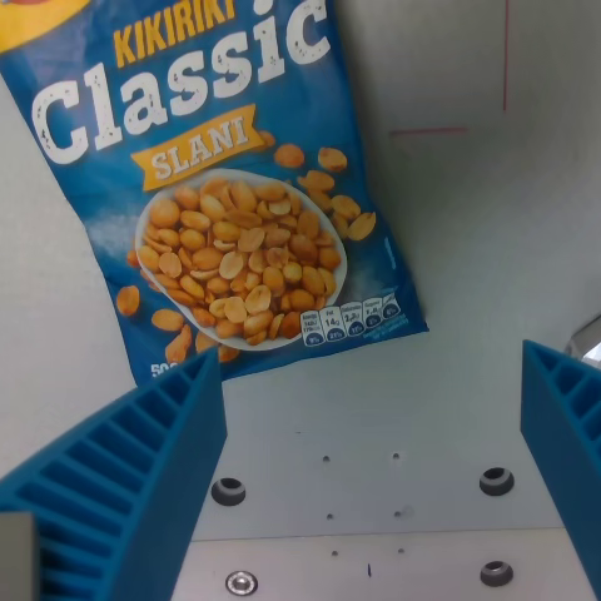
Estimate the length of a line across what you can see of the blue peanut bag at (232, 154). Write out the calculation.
Actual size: about 12.5 cm
Opposite edges: (71, 201), (353, 119)
Apparent size = sqrt((353 - 71)^2 + (201 - 119)^2) = 294 px
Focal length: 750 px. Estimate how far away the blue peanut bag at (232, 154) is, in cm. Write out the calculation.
Depth = focal length * actual size / apparent size = 750 * 12.5 / 294 = 31.9 cm
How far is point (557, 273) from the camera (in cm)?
36.0
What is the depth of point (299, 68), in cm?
28.1
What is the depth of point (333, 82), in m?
0.28
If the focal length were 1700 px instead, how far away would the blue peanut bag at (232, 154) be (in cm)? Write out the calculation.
Depth = focal length * actual size / apparent size = 1700 * 12.5 / 294 = 72.3 cm
